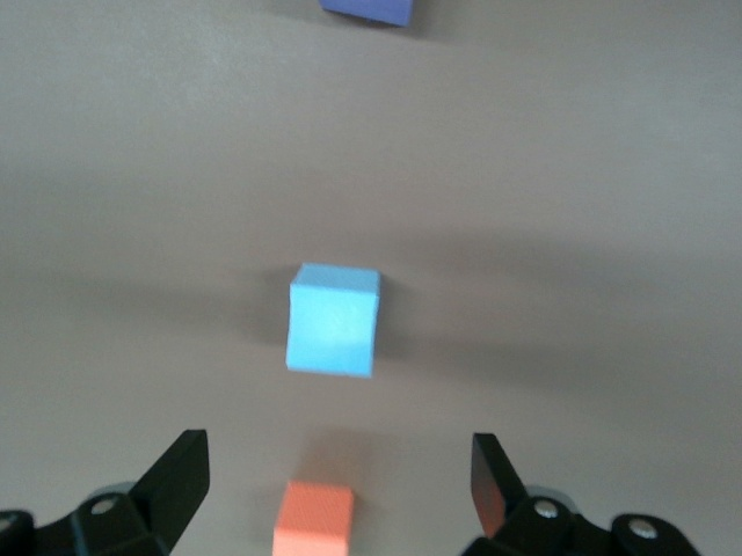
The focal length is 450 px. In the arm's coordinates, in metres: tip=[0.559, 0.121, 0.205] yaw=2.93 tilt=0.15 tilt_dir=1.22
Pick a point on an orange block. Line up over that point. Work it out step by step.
Orange block: at (314, 522)
Spot straight below the gripper: (360, 312)
Error right in the picture ~ -0.044 m
Error up in the picture ~ -0.197 m
Picture right, in the arm's axes = (cos(yaw), sin(yaw)) = (cos(2.93), sin(2.93)) = (-0.978, 0.210)
Picture up, in the arm's axes = (-sin(yaw), cos(yaw)) = (-0.210, -0.978)
Move = error right * picture right + error up * picture up = -0.044 * (-0.978, 0.210) + (-0.197) * (-0.210, -0.978) = (0.084, 0.183) m
Goal = tip + move = (0.559, 0.121) + (0.084, 0.183) = (0.643, 0.304) m
Distance to move = sqrt(0.084**2 + 0.183**2) = 0.201 m
Lined up before the move (within 0.02 m)? 0.201 >= 0.02, so no
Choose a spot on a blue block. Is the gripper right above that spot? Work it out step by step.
Blue block: at (334, 321)
Spot straight below the gripper: (360, 312)
Error right in the picture ~ -0.018 m
Error up in the picture ~ -0.007 m
Picture right, in the arm's axes = (cos(yaw), sin(yaw)) = (cos(2.93), sin(2.93)) = (-0.978, 0.210)
Picture up, in the arm's axes = (-sin(yaw), cos(yaw)) = (-0.210, -0.978)
Move = error right * picture right + error up * picture up = -0.018 * (-0.978, 0.210) + (-0.007) * (-0.210, -0.978) = (0.019, 0.003) m
Goal = tip + move = (0.559, 0.121) + (0.019, 0.003) = (0.578, 0.124) m
Distance to move = sqrt(0.019**2 + 0.003**2) = 0.019 m
Lined up (within 0.02 m)? 0.019 < 0.02, so yes
